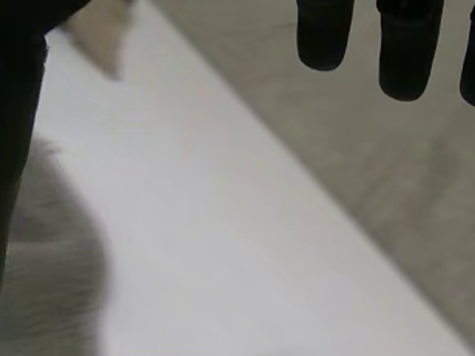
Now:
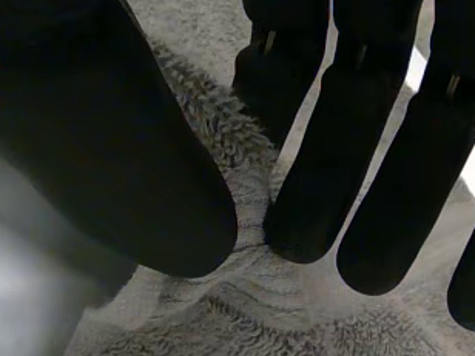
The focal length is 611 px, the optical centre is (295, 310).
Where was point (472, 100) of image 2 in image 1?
moved
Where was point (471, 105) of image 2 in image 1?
moved
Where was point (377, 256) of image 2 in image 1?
moved
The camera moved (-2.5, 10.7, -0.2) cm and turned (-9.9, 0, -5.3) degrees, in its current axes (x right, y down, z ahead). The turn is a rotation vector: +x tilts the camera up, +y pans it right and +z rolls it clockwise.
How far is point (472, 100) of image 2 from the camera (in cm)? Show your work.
Same point in image 1: it moved, so can't triangulate
Estimated depth ≈ 12.8 cm
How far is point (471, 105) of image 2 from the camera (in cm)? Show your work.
Same point in image 1: it moved, so can't triangulate
Estimated depth ≈ 12.8 cm
